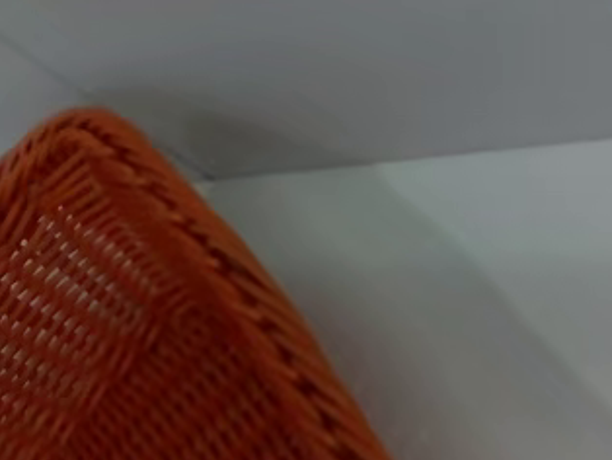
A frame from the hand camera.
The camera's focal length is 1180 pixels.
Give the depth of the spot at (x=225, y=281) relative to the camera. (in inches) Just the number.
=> 13.4
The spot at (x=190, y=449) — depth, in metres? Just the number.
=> 0.421
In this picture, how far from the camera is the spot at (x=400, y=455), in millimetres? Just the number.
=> 372
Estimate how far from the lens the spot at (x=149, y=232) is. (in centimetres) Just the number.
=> 41.8
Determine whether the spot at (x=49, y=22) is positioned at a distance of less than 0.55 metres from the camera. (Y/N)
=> Y
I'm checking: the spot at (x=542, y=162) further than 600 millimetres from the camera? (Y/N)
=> N
